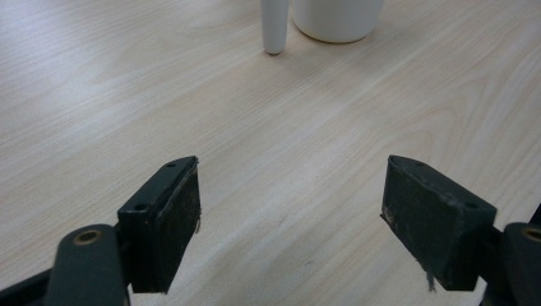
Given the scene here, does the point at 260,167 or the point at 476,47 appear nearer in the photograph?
the point at 260,167

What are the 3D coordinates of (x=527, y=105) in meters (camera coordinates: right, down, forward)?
(0.174, -0.033, 0.186)

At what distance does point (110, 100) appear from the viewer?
0.18 metres

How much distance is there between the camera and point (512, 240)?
59 millimetres

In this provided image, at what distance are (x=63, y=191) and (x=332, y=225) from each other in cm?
14.0

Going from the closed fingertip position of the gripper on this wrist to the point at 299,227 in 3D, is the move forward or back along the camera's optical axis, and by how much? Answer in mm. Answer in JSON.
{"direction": "forward", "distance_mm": 22}

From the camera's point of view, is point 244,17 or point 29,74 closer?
point 29,74

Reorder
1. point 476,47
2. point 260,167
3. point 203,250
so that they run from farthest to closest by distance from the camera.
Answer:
point 476,47
point 260,167
point 203,250

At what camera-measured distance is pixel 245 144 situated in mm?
164

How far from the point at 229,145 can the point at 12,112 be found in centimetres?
14.2

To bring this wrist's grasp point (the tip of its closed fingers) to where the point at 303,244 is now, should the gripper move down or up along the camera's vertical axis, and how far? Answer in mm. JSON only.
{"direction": "down", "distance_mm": 36}

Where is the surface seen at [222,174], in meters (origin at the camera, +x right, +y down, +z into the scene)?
(-0.026, 0.011, 0.152)

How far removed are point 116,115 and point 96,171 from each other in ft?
0.14

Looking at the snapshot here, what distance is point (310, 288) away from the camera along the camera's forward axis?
4.70 inches

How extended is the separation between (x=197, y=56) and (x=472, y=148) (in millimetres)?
196

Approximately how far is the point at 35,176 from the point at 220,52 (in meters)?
0.14

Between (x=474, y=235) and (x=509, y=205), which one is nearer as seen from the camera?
(x=474, y=235)

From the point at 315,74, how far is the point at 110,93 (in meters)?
0.14

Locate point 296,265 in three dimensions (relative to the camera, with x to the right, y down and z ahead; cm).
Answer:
(1.2, 5.1, 12.5)

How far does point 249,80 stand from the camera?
0.643 ft

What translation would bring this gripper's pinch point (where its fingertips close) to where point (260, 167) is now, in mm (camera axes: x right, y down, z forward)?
(-15, 1, 41)

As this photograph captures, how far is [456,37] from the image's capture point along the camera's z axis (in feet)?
0.76

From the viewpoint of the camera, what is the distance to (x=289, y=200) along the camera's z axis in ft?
0.47

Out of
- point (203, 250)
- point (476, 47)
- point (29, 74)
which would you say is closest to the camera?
point (203, 250)

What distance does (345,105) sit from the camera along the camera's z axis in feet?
0.60

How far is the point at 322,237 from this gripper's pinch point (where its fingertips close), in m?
0.04

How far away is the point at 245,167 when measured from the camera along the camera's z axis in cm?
15.5
